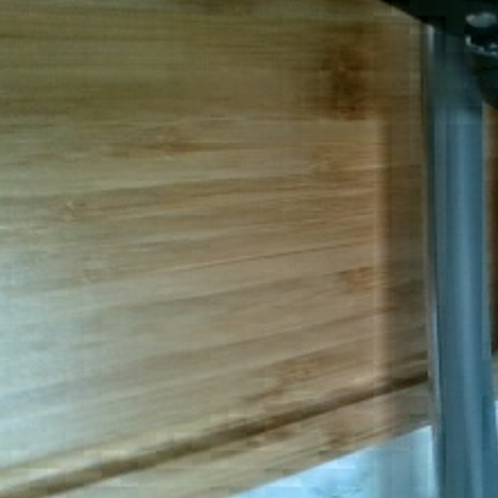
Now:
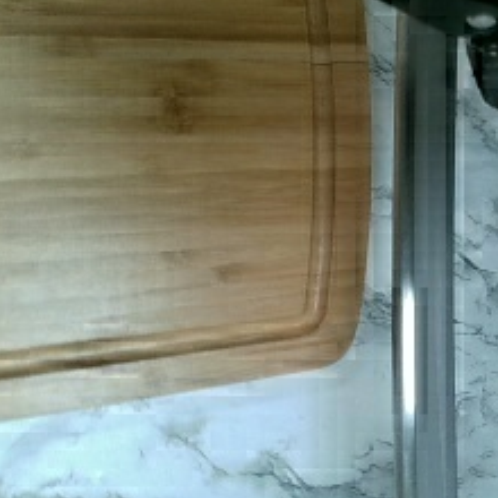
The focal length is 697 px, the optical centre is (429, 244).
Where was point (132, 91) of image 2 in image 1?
[297, 63]
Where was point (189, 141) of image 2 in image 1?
[361, 128]
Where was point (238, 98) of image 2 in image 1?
[409, 73]
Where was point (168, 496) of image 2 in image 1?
out of view
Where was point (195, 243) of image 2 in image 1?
[374, 258]
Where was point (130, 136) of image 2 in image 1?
[298, 123]
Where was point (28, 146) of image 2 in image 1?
[179, 137]
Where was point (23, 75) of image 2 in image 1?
[168, 38]
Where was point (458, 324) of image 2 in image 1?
out of view
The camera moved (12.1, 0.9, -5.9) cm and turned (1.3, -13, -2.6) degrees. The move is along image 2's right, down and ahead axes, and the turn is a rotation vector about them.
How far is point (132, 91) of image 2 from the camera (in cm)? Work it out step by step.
Match in image 1: (297, 63)
Lens distortion: small
With the camera's turn undone = (297, 63) rotated by (-1.3, 13, 2.6) degrees = (465, 80)
Parallax in x = 465 − 132 = 333 px
Pixels from centre = 465 − 429 = 36 px
Depth = (focal length × move right − pixels from centre × move ahead) ÷ parallax = (697 × 12.1 − 36 × (-5.9)) ÷ 333 = (8433.7 − (-212.4)) ÷ 333 = 8646.1 ÷ 333 = 26.0 cm
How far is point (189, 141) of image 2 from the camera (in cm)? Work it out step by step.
Match in image 1: (361, 128)
Lens distortion: small
With the camera's turn undone = (361, 128) rotated by (-1.3, 13, 2.6) degrees = (525, 144)
Parallax in x = 525 − 189 = 336 px
Pixels from centre = 525 − 429 = 96 px
Depth = (focal length × move right − pixels from centre × move ahead) ÷ parallax = (697 × 12.1 − 96 × (-5.9)) ÷ 336 = (8433.7 − (-566.4)) ÷ 336 = 9000.1 ÷ 336 = 26.8 cm
